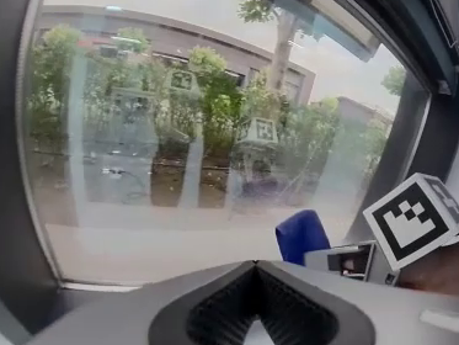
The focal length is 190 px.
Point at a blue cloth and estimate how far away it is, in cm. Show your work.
Location: (300, 234)
Edges: (280, 248), (323, 227)
Size in pixels = √((323 − 280)² + (248 − 227)²) = 48 px
Real size ≈ 7.0 cm
Depth = focal length × real size ÷ size in pixels = 190 × 7.0 ÷ 48 = 27.7 cm
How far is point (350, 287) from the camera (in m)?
0.070
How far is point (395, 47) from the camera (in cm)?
30.5
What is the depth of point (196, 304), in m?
0.061
